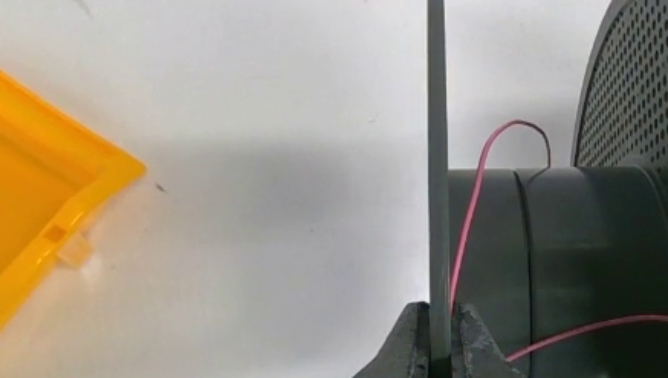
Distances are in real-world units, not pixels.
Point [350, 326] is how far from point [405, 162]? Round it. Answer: About 4 inches.
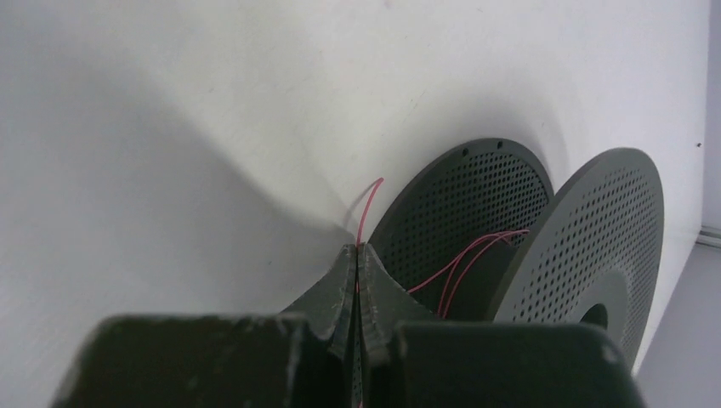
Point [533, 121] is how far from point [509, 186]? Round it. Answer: About 2 inches.
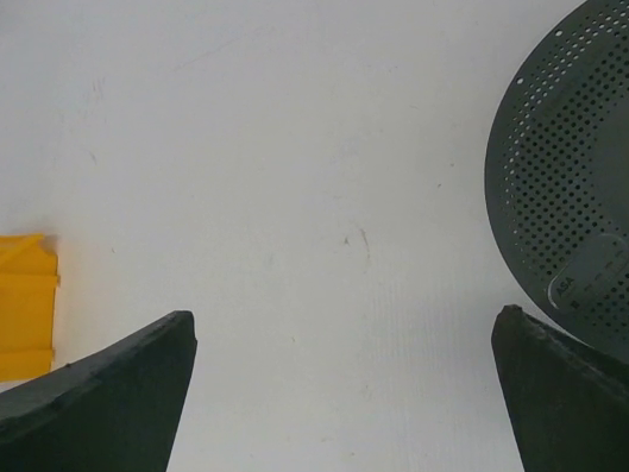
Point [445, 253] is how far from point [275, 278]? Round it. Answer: About 6 inches.
